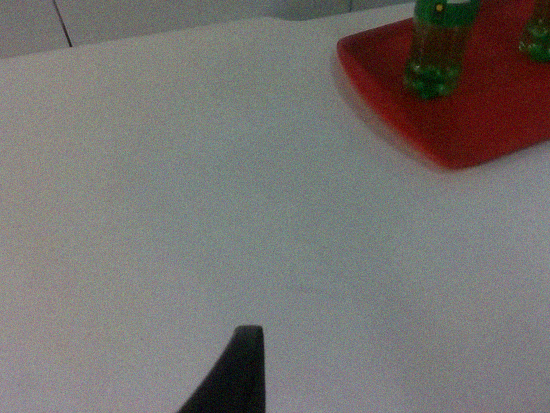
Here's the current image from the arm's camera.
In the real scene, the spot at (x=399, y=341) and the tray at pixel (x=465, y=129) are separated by 27.4 cm, point to point.
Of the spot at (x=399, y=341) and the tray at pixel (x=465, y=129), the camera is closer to the spot at (x=399, y=341).
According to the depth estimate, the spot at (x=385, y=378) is 40.3 cm from the camera.
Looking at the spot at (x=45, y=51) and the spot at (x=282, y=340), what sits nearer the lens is the spot at (x=282, y=340).
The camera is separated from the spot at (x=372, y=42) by 68.8 cm.
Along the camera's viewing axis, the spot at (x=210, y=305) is 44.7 cm out.
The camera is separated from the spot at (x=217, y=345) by 42.3 cm.
